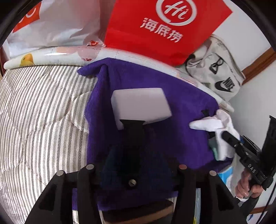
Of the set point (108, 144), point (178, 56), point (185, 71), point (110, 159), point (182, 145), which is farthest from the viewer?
point (185, 71)

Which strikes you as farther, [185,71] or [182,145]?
[185,71]

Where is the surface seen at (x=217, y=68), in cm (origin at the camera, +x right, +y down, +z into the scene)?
(25.8, -16.2, 23.0)

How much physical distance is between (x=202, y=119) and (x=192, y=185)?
16.8 cm

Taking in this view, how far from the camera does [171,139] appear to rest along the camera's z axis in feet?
0.596

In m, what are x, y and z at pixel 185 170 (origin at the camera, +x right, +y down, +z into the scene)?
(0.039, 0.040, 0.071)

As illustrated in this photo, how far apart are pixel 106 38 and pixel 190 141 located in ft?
0.979

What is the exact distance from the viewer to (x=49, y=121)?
11.8 cm

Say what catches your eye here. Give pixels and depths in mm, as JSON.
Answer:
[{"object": "white sponge block", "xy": [140, 106], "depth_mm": 139}, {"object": "purple towel", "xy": [181, 138], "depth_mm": 193}]

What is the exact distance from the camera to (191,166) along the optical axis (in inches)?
7.02

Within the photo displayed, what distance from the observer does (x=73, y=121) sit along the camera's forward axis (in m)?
0.134

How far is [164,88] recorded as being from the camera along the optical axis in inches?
7.88

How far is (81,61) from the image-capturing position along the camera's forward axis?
14.5cm

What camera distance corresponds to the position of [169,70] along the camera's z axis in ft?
0.659

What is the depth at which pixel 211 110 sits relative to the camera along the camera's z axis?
259mm

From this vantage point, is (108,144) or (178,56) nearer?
(108,144)

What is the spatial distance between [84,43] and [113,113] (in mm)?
159

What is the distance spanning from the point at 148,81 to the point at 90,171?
168 mm
